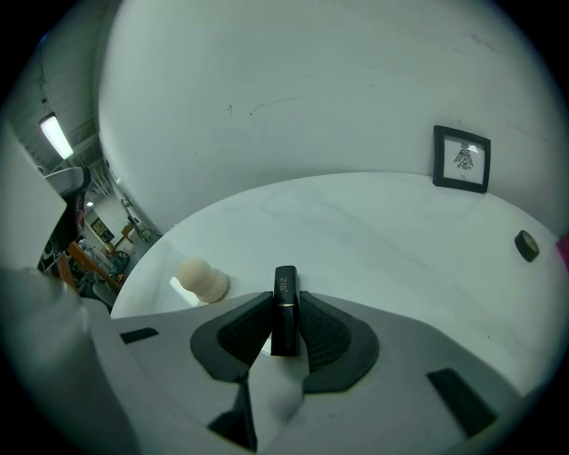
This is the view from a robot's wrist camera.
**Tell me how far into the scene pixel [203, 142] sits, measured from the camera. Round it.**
37 centimeters.

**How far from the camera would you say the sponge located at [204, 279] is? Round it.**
12 centimeters.

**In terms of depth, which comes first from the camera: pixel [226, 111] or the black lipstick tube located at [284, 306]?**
The black lipstick tube located at [284, 306].

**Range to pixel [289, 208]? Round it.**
23 centimeters.

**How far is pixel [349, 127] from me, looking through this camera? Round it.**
21 centimeters.

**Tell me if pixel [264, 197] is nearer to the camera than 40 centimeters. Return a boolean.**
True

